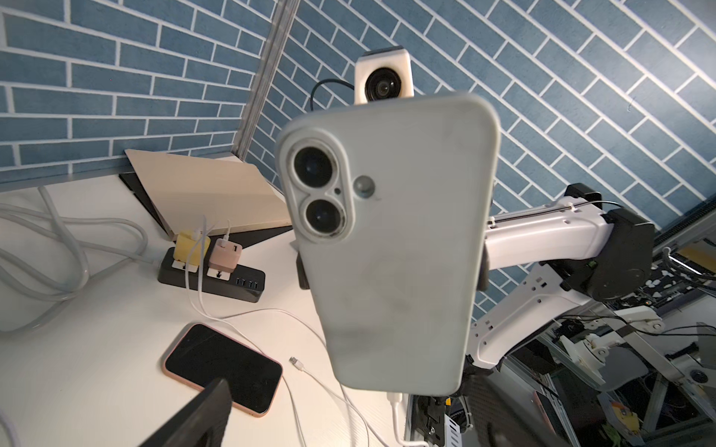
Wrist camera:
Input: teleop here, will the phone fit between the pads at 11 centimeters open?
A: Yes
B: No
Output: A
Input: i need the depth for the phone
A: 2.3 centimeters
B: 4.8 centimeters
C: 22.1 centimeters
D: 10.3 centimeters
Output: D
